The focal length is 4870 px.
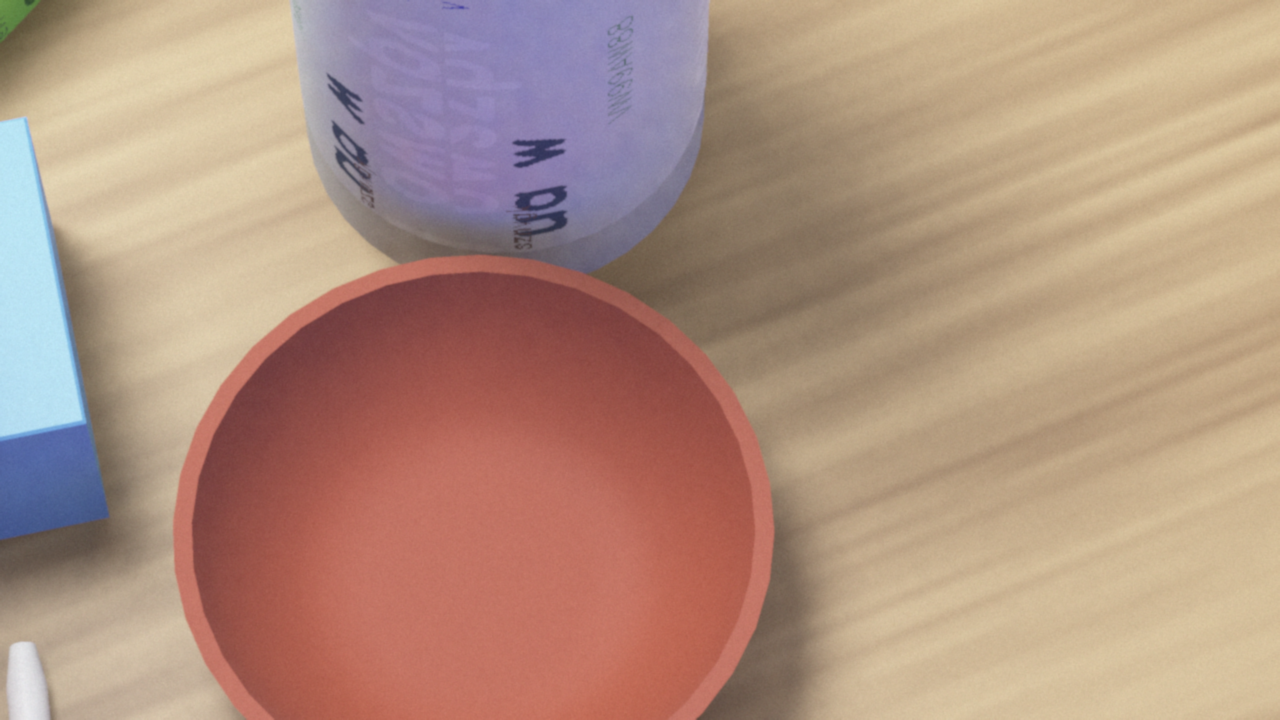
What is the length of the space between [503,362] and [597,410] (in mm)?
17

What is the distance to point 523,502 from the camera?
80.1cm

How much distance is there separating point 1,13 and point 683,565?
154 millimetres

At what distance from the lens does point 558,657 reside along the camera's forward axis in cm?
79.0

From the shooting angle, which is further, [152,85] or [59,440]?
[152,85]

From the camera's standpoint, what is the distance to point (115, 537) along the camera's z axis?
80.3cm

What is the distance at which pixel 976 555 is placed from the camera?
2.632ft

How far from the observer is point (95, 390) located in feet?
2.668

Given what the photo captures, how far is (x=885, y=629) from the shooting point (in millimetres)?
797

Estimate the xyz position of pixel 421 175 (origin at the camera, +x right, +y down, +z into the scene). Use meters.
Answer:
(-0.035, -0.030, 0.786)

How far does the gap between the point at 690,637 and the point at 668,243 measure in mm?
78

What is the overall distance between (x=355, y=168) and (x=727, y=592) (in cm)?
9.4

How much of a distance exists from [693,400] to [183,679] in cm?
9.5

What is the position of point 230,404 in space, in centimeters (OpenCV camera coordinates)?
(-6.6, 0.7, 78.1)

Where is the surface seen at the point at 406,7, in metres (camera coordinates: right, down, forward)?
(-0.035, -0.053, 0.734)

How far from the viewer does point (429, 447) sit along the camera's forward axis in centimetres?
80.5

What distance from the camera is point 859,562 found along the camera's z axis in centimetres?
80.2

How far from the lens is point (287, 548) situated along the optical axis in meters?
0.793

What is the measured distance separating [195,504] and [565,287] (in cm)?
7.0
